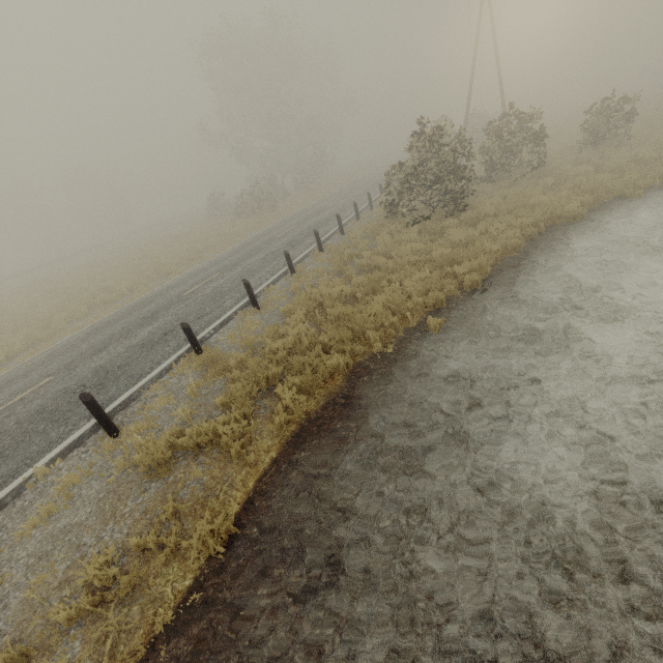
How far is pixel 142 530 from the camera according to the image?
4.49 metres

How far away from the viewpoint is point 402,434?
5074 mm

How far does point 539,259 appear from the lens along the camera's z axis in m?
9.00

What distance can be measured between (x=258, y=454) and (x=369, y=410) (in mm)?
1954

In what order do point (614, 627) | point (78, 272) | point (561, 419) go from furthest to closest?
point (78, 272)
point (561, 419)
point (614, 627)

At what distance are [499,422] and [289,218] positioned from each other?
22.6 m

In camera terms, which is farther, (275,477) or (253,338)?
(253,338)

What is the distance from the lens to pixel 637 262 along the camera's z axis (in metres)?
7.70

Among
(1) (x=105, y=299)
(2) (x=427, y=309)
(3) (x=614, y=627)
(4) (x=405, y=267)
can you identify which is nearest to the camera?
(3) (x=614, y=627)

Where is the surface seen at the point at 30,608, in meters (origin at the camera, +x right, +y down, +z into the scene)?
(-3.57, 3.29, 3.93)

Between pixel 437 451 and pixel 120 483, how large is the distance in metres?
5.01

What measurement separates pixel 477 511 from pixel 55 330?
16.9m

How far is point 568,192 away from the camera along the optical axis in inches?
470

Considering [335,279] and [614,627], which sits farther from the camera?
[335,279]

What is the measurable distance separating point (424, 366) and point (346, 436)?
211 centimetres

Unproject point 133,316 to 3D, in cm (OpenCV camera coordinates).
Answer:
(-749, -57, 1251)

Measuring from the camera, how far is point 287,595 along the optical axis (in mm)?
3578

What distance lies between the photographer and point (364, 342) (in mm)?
7539

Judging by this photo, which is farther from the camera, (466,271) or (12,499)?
(466,271)
